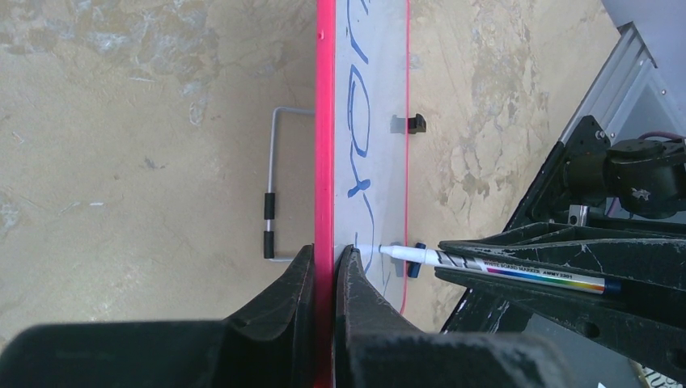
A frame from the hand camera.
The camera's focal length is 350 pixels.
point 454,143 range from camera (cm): 44
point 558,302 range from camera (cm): 17
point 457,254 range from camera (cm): 21
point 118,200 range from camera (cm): 30
